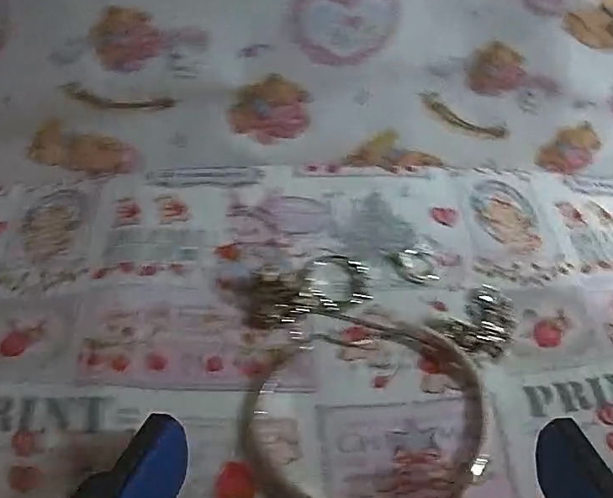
### Give me the range from the camera to the spot at (362, 439).
13 centimetres

### Estimate the distance between the camera and the spot at (293, 324).
16 centimetres

### Let me know how far beyond the spot at (34, 67) the spot at (497, 98) sits along the viewing direction.
3 centimetres

### Taking 11 centimetres as the threshold, is the spot at (483, 336) beyond it from the camera? Reply YES or NO.
YES

### hey which is further back, the spot at (488, 463) or the spot at (18, 175)
the spot at (18, 175)

### Not the pixel distance, the real one: how far is the spot at (497, 98) from the spot at (34, 67)?
17 centimetres

